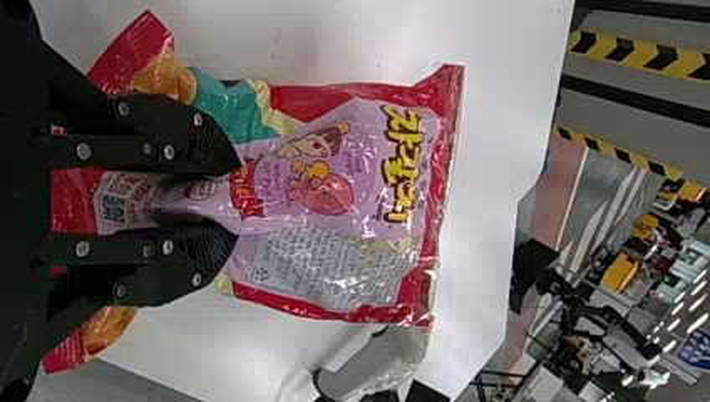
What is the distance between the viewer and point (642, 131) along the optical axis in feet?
6.891

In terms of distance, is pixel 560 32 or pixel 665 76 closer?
pixel 560 32

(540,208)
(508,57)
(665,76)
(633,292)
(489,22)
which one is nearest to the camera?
(489,22)

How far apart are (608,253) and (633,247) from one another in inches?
31.27

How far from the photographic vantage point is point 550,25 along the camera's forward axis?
423 mm

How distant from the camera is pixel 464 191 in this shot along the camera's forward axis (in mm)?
510

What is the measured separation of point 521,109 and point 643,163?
7.497ft

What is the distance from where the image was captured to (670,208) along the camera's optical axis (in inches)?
331.68

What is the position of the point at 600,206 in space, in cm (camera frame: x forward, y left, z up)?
(516.1, -351.1, -10.9)

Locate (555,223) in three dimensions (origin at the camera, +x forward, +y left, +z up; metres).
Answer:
(4.039, -2.235, -0.272)

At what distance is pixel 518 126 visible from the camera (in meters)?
0.504

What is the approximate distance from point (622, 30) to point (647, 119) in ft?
1.699

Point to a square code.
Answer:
(113, 208)

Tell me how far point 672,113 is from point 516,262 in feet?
8.053

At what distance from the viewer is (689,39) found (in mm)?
1838

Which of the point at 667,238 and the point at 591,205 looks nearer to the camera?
the point at 591,205

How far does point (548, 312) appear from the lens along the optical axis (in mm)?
4831

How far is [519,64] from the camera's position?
0.424 meters
